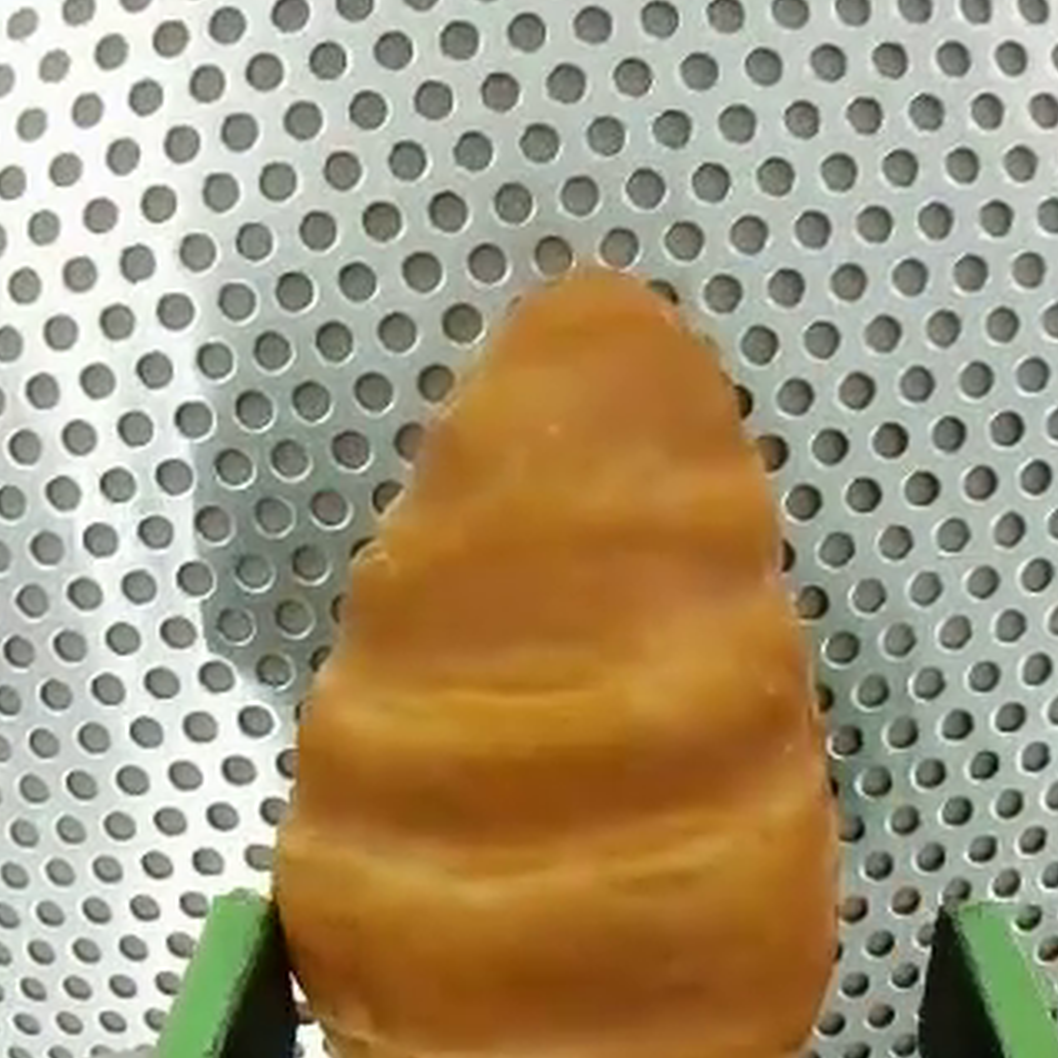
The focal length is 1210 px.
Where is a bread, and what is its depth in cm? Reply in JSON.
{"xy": [557, 870], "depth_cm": 12.0}
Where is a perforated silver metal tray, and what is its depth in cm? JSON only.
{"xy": [41, 207], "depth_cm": 13.8}
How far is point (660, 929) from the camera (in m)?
0.12
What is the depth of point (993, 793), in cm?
17.0
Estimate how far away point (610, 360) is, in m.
0.12
